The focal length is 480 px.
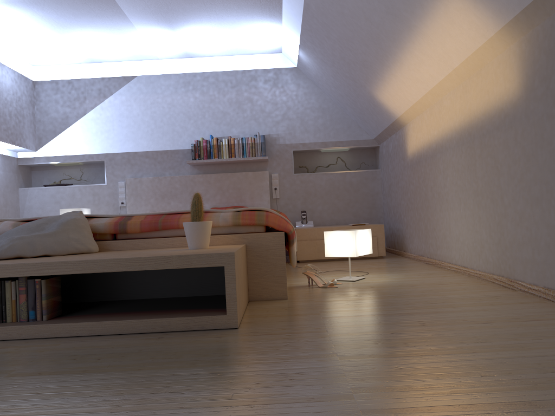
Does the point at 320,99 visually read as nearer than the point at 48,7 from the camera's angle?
No

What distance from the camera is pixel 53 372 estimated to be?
4.77 feet

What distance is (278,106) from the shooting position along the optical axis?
5.63m

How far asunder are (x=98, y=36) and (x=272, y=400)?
185 inches

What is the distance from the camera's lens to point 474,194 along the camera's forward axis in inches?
117

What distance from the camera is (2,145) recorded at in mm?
5160

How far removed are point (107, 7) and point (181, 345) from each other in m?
3.61

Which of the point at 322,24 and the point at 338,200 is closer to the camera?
the point at 322,24

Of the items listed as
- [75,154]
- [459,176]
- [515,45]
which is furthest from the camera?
[75,154]

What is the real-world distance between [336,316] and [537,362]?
874 mm

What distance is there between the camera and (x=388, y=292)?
262 cm

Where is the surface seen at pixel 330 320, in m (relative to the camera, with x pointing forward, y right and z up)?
(1.98, 0.22, -0.46)

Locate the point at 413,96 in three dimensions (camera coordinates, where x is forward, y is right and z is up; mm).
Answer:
(3800, 1078, 881)

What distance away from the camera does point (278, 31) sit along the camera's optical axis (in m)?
4.98

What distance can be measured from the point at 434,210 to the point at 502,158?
1194 millimetres

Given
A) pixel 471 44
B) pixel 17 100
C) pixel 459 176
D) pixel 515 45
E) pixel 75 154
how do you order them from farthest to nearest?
pixel 75 154 → pixel 17 100 → pixel 459 176 → pixel 471 44 → pixel 515 45

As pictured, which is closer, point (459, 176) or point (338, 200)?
point (459, 176)

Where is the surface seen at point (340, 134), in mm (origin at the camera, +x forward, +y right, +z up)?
(5617, 738, 858)

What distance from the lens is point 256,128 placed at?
562cm

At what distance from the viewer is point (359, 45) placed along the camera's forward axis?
380cm

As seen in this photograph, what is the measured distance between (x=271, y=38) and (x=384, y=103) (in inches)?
61.4

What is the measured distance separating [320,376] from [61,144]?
17.1 ft

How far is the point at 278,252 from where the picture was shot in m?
2.56
